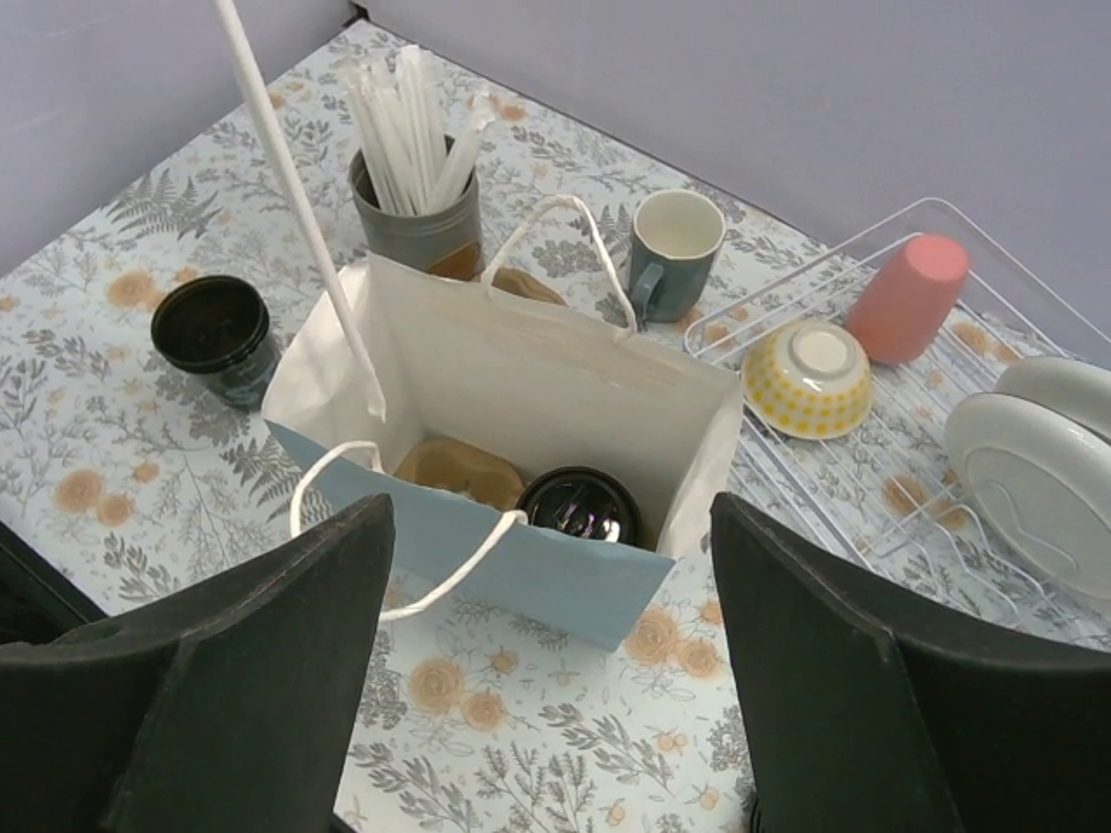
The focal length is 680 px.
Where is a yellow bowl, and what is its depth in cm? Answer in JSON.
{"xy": [808, 373], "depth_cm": 58.3}
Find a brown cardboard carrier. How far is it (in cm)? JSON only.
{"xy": [453, 472], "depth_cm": 55.6}
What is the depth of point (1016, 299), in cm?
68.3
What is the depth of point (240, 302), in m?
0.585
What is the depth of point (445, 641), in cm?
53.9
